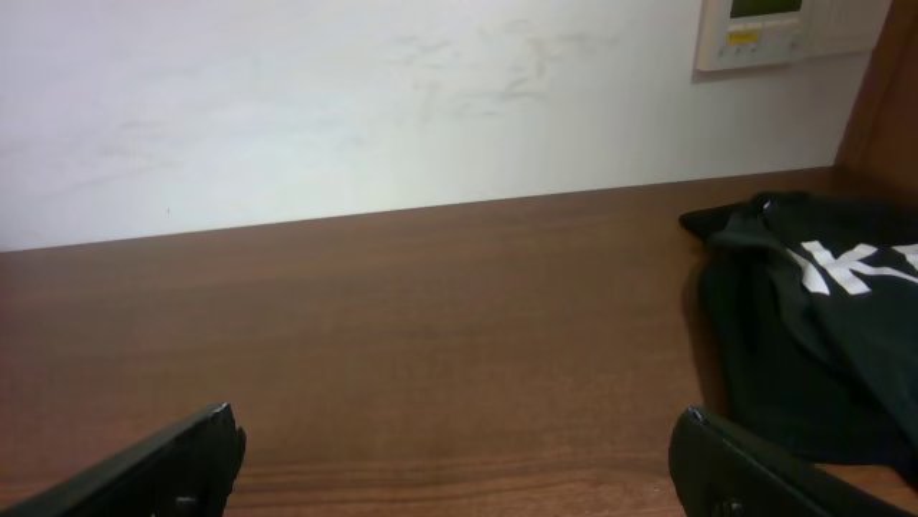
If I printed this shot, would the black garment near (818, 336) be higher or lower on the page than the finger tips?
The black garment near (818, 336) is higher in the shot.

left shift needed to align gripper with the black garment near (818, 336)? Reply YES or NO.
NO

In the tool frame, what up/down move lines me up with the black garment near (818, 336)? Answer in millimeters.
Go 117 millimeters down.

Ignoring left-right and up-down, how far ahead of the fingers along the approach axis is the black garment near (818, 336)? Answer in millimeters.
About 205 millimeters, forward only.

